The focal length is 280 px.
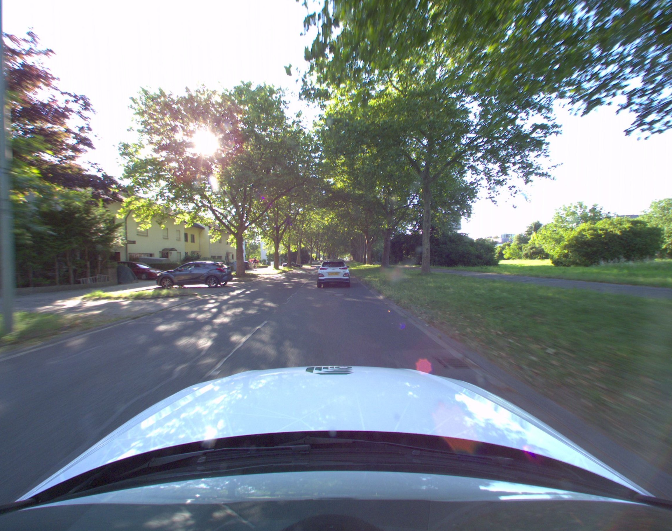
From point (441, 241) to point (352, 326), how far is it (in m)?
39.7

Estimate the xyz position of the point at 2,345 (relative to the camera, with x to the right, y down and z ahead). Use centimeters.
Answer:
(-602, 141, 490)

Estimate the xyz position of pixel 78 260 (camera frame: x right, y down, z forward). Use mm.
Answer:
(-16751, -319, 17672)

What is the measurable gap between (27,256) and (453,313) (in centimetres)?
1832

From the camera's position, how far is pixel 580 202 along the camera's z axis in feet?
204

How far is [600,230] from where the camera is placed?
3540 centimetres

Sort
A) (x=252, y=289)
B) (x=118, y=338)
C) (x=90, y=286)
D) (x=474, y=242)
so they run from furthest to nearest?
(x=474, y=242), (x=90, y=286), (x=252, y=289), (x=118, y=338)

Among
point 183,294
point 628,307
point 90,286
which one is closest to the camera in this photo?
point 628,307

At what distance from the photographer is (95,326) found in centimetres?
660

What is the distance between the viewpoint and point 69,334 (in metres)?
5.90

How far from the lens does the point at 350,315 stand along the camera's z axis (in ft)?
25.3

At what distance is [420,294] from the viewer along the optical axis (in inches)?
377

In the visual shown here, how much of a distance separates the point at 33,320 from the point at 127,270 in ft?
51.6

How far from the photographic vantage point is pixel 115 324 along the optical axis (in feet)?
22.7

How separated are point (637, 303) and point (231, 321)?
9.35 metres

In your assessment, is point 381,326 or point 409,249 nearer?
point 381,326

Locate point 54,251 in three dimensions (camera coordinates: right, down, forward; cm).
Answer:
(-1423, -72, 1367)

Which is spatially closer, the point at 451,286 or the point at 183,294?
the point at 451,286

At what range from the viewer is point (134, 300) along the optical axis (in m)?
11.1

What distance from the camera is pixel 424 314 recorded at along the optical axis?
282 inches

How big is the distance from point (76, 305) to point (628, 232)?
49529mm

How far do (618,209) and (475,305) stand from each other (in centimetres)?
7578

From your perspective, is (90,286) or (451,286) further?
(90,286)
